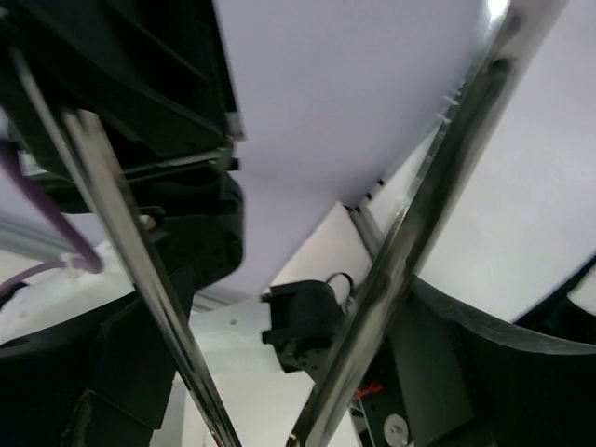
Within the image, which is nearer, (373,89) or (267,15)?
(267,15)

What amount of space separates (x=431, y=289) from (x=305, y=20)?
1.521ft

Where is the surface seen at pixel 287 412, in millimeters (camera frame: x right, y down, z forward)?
(-18, 269, 529)

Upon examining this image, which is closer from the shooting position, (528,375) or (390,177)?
(528,375)

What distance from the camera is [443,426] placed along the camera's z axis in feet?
0.27

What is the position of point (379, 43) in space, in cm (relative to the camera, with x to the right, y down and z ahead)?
(10.9, -25.1, 50.2)

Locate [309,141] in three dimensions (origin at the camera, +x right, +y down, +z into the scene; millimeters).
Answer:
(15, -132, 572)

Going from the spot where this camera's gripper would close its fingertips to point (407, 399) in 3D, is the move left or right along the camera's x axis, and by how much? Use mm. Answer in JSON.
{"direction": "right", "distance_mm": 38}

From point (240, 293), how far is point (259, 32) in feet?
1.57

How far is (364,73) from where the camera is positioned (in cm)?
52.2

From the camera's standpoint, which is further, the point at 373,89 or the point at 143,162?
the point at 373,89

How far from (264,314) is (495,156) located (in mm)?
302

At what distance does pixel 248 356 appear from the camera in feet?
1.15

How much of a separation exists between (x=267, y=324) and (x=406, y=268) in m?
0.28

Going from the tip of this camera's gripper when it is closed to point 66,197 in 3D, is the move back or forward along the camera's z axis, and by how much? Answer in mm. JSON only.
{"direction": "forward", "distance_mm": 72}

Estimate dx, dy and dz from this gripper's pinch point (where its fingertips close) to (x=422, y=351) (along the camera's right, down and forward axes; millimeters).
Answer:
(38, 14, -51)

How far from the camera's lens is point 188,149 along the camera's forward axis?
0.13 m

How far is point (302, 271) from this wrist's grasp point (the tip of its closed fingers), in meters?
0.51

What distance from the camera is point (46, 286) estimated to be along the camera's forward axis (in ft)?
0.97

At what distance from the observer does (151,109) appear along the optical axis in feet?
0.34

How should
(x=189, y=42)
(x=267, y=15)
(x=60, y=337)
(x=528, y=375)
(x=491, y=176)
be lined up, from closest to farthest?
1. (x=528, y=375)
2. (x=60, y=337)
3. (x=189, y=42)
4. (x=491, y=176)
5. (x=267, y=15)

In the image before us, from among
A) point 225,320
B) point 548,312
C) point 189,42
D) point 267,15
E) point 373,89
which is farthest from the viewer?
point 373,89

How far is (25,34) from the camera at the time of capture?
0.222 ft

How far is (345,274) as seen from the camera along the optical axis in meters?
0.54

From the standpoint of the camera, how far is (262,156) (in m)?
0.58

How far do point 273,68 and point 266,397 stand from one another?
49.9cm

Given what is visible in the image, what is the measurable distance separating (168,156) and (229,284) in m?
0.62
